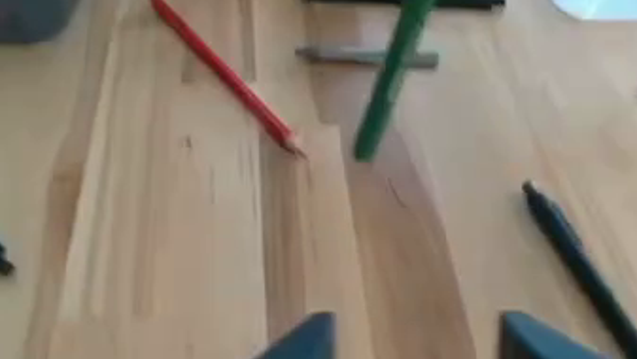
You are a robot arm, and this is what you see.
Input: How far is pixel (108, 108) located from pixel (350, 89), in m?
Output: Looks like 0.137 metres.
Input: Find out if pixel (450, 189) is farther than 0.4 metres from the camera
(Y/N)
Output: N
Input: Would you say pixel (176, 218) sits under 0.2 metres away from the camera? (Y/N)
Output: N
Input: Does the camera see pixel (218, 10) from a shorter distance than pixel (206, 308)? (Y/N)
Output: N
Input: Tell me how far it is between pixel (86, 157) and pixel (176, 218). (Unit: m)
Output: Roughly 0.065 metres in a straight line.
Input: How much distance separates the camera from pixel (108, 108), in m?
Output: 0.352 metres from the camera.
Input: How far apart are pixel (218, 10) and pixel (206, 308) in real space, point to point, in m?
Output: My estimate is 0.228 metres.
